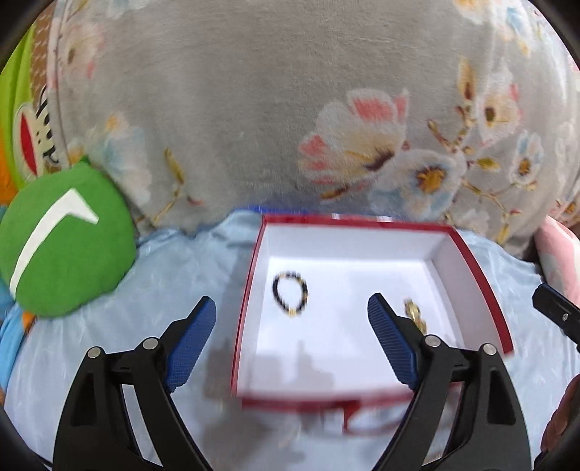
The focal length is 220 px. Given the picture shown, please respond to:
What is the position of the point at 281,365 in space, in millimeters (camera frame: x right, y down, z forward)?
(-11, 161, 242)

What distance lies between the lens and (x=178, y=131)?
0.975 ft

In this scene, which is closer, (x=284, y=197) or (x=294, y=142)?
(x=294, y=142)

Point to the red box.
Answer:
(486, 290)

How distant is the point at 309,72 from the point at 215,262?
33.0cm

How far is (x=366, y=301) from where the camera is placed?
31.4 centimetres

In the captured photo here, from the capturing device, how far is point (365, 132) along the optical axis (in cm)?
31.0

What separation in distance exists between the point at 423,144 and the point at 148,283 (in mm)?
531

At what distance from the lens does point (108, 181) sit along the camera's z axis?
34.1 centimetres

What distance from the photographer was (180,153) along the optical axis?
324 mm

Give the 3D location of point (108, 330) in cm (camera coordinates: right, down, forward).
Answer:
(-28.0, 14.7, 23.5)

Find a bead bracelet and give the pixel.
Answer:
[290,298]

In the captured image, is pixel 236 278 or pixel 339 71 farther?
pixel 236 278

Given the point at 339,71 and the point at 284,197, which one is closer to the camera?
the point at 339,71

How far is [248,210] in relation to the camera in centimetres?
40.3

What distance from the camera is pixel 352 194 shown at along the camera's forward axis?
402mm

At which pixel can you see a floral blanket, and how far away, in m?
(254,109), 0.288 m

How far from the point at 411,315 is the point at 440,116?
32.7 centimetres

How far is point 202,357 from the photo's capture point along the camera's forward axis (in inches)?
9.53

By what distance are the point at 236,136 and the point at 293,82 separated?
122mm
